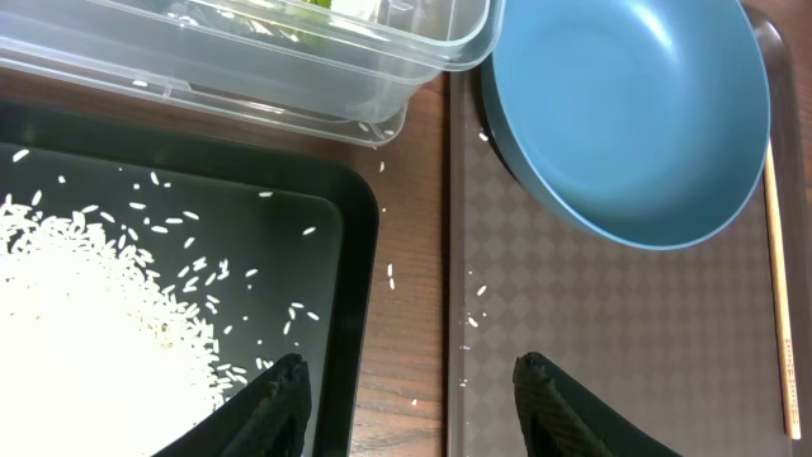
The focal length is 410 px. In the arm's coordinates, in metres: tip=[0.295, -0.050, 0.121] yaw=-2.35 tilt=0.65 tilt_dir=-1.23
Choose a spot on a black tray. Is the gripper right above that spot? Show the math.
Black tray: at (103, 152)
Spot straight below the gripper: (328, 320)
Error right in the picture: about -0.107 m
Error up in the picture: about 0.078 m
Picture right, in the arm's axes = (cos(yaw), sin(yaw)) = (cos(-2.35), sin(-2.35)) = (-0.703, -0.711)
Picture up, in the arm's axes = (-sin(yaw), cos(yaw)) = (0.711, -0.703)
Move = error right * picture right + error up * picture up = -0.107 * (-0.703, -0.711) + 0.078 * (0.711, -0.703) = (0.131, 0.021) m
Target = tip + move = (0.295, -0.050) + (0.131, 0.021) = (0.426, -0.029) m
Length of the move = sqrt(0.131^2 + 0.021^2) = 0.133 m
Lined up (within 0.02 m)? 0.133 >= 0.02, so no
